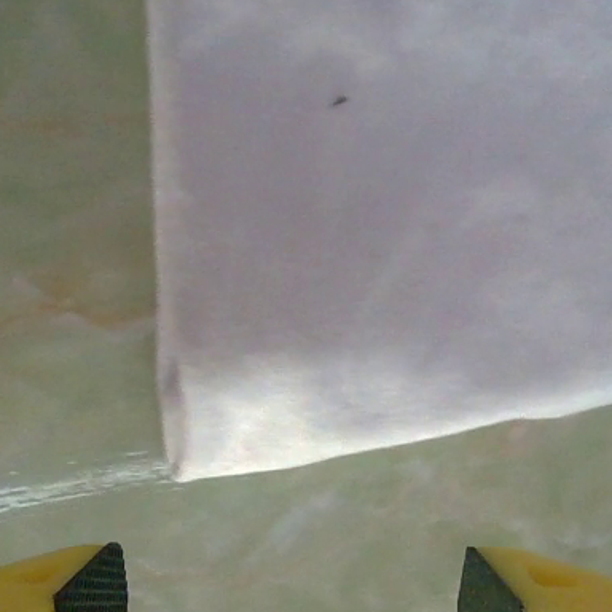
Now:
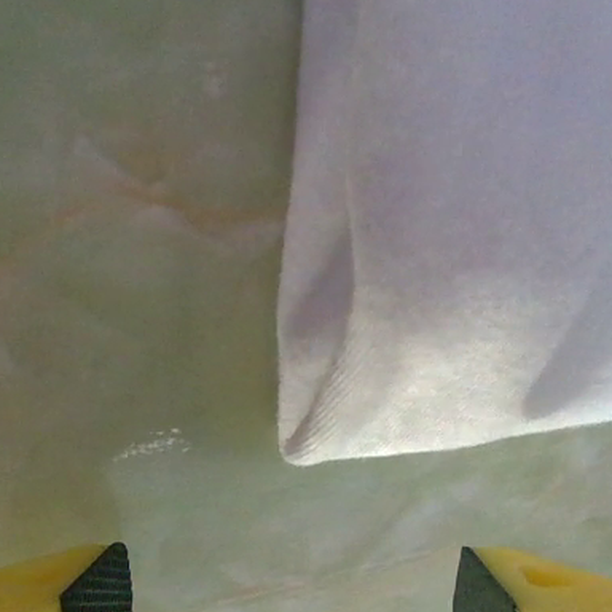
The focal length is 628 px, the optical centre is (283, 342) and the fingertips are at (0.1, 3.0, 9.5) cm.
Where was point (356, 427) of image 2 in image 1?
[210, 454]
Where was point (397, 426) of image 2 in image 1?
[243, 452]
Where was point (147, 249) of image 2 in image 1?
[64, 340]
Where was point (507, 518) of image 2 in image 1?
[364, 522]
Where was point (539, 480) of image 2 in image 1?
[387, 491]
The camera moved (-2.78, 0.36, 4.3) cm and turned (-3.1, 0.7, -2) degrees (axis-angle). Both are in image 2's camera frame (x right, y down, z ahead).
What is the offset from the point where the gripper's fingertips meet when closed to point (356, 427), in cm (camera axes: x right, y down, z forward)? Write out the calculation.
In image 1: (210, 454)
Lens distortion: small
With the camera's turn undone = (210, 454) rotated by (3.1, -0.7, 2) degrees = (200, 417)
Shift in x = 200 - 356 = -156 px
Pixels from centre = 200 - 283 = -83 px
Depth = (focal length × move right - pixels from centre × move ahead) / shift = (628 × (-2.78) - (-83) × 4.3) / (-156) = (-1745.84 - (-356.9)) / (-156) = -1388.94 / (-156) = 8.9 cm
Right of the camera = (x - centre x) × depth / focal length = (356 - 283) × 8.9 / 628 = 1.0 cm
Down from the camera = (y - centre y) × depth / focal length = (427 - 342) × 8.9 / 628 = 1.2 cm
Offset = (right, down, depth) - fingertips = (1.0, 1.2, 8.9) - (0.1, 3.0, 9.5) = (0.9, -1.8, -0.6) cm
Between the fingers? no
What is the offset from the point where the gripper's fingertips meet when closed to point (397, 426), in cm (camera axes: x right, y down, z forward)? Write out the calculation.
In image 1: (243, 452)
Lens distortion: small
With the camera's turn undone = (243, 452) rotated by (3.1, -0.7, 2) degrees = (232, 416)
Shift in x = 232 - 397 = -165 px
Pixels from centre = 232 - 283 = -51 px
Depth = (focal length × move right - pixels from centre × move ahead) / shift = (628 × (-2.78) - (-51) × 4.3) / (-165) = (-1745.84 - (-219.3)) / (-165) = -1526.54 / (-165) = 9.3 cm
Right of the camera = (x - centre x) × depth / focal length = (397 - 283) × 9.3 / 628 = 1.7 cm
Down from the camera = (y - centre y) × depth / focal length = (426 - 342) × 9.3 / 628 = 1.2 cm
Offset = (right, down, depth) - fingertips = (1.7, 1.2, 9.3) - (0.1, 3.0, 9.5) = (1.6, -1.8, -0.2) cm
Between the fingers? maybe
